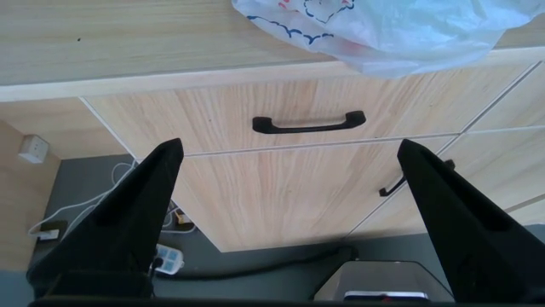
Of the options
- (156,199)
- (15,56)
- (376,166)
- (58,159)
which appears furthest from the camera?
(58,159)

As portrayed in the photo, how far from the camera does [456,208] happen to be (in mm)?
88

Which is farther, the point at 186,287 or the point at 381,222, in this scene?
the point at 186,287

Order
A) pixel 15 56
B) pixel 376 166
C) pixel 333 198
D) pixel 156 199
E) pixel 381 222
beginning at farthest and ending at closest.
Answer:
pixel 381 222
pixel 333 198
pixel 376 166
pixel 15 56
pixel 156 199

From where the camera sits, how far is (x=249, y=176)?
44.8 centimetres

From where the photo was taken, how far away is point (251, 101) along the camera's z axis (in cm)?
28.6

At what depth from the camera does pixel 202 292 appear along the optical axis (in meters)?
0.960

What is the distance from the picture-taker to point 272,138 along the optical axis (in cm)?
35.5

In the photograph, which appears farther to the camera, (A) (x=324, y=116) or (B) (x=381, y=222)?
(B) (x=381, y=222)

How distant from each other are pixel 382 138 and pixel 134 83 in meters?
0.306

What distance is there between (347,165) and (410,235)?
758 mm

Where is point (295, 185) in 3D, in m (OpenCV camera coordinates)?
(0.044, 0.051, 0.498)

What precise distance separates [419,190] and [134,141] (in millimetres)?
303

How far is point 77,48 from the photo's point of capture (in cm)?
25.4

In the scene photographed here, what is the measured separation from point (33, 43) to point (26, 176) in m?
1.014

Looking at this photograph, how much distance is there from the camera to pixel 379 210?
70.3 cm

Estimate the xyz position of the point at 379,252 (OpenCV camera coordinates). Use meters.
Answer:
(0.390, 0.345, 1.014)

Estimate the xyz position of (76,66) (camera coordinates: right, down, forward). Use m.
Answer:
(-0.170, -0.079, 0.248)

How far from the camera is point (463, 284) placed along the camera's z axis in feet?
0.280

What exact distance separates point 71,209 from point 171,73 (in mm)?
1093

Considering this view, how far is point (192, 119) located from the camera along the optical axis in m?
0.303

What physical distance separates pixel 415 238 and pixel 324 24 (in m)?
1.033

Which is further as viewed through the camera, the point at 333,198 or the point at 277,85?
the point at 333,198
